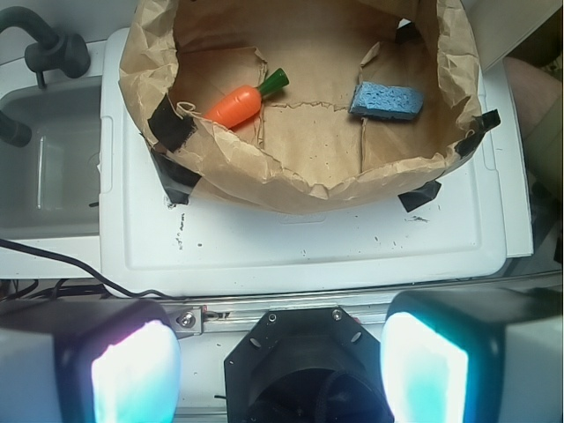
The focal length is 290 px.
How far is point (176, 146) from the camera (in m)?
0.187
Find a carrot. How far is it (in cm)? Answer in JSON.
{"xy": [241, 102], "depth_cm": 28.0}
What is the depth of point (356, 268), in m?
0.283
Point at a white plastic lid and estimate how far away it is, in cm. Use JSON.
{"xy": [309, 247], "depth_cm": 28.6}
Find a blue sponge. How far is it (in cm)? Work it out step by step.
Pixel: (387, 100)
Opposite edges: (353, 97), (421, 107)
Span in pixels = √((421 - 353)² + (107 - 97)²) = 69 px
Physical span ≈ 6.7 cm
Distance = focal length · physical span / span in pixels = 290 · 6.7 / 69 = 28.2 cm
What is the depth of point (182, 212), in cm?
29.3
